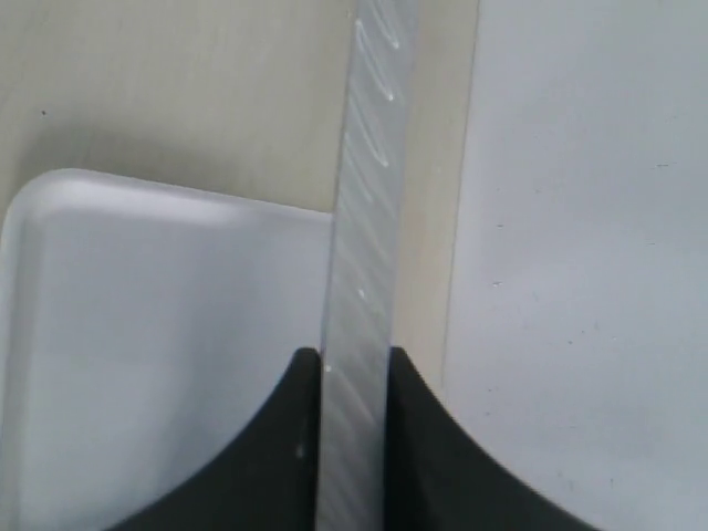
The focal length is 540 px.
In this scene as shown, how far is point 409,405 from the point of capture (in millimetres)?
91

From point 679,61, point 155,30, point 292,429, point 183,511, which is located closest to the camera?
point 183,511

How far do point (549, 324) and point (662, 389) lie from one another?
9.1 centimetres

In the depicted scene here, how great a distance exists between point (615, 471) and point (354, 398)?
0.37 meters

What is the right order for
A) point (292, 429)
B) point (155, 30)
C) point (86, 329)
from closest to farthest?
point (292, 429) → point (86, 329) → point (155, 30)

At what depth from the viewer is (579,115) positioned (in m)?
0.47

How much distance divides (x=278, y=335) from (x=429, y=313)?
17.2cm

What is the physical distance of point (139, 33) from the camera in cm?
30.2

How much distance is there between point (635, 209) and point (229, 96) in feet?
1.00

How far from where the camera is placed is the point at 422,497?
2.61 inches

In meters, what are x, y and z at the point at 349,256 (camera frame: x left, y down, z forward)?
(0.001, 0.002, 0.091)

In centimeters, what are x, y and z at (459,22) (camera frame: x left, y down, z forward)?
(-10.5, -21.7, 53.9)

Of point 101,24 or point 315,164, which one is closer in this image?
point 101,24

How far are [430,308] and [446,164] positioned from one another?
5.36 inches

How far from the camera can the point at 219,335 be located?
328 millimetres

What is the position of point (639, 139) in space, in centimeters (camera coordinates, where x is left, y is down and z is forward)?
(-22.1, -7.9, 42.3)

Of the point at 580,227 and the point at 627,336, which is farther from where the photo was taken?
the point at 580,227

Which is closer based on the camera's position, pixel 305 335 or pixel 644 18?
pixel 305 335

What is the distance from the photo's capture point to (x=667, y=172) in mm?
403

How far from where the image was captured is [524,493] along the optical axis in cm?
6.8

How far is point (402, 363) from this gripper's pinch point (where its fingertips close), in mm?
18

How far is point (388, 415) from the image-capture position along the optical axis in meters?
0.09

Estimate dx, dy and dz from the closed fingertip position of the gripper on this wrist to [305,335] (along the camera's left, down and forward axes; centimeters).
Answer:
(3.2, 3.2, 25.5)

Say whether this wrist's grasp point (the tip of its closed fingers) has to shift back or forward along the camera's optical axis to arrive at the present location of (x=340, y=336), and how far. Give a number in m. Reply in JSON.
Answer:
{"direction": "back", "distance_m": 0.030}

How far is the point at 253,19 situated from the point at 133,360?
225mm

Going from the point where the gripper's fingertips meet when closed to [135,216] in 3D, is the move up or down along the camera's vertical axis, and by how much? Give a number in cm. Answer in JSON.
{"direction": "up", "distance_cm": 4.6}

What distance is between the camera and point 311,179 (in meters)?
0.39
